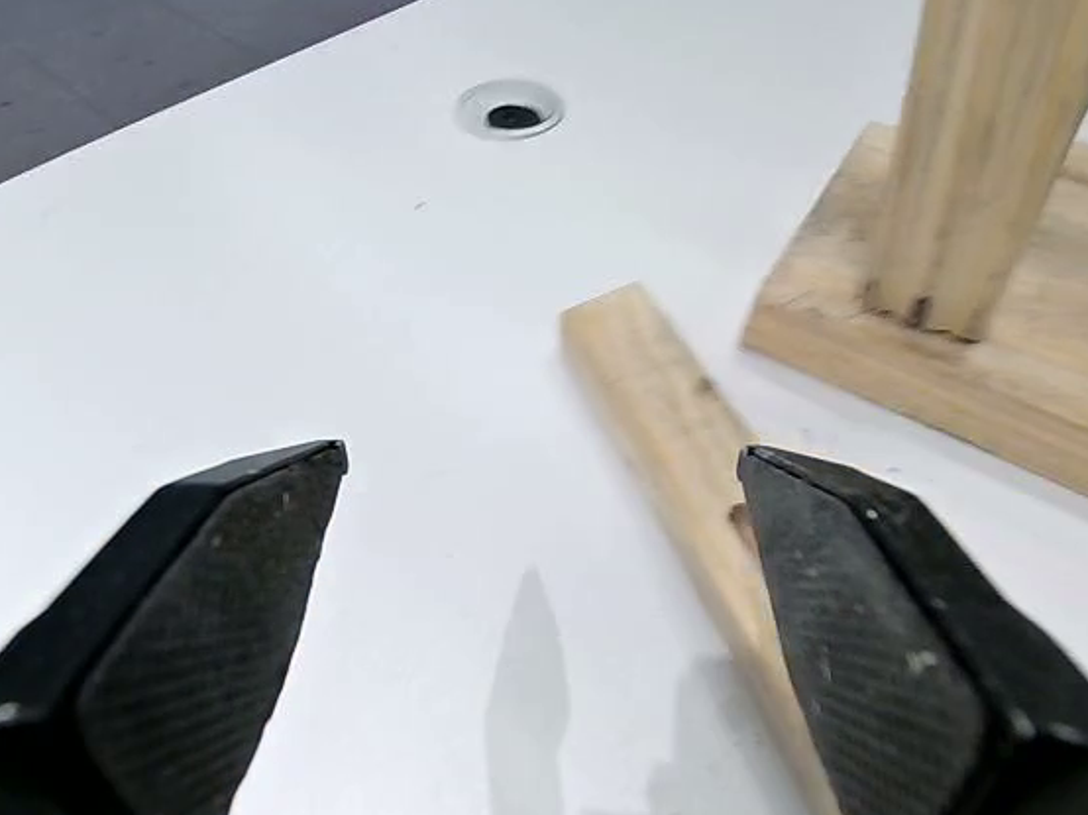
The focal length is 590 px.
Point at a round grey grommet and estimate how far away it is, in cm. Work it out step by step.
Position in the image: (501, 107)
Endpoints: (456, 108), (562, 108)
Size in pixels = 562 - 456 = 106 px
Physical size: about 6.3 cm
Distance = focal length * physical size / size in pixels = 590 * 6.3 / 106 = 35.1 cm
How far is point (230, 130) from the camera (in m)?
0.34
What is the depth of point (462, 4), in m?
0.43
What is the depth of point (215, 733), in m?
0.06
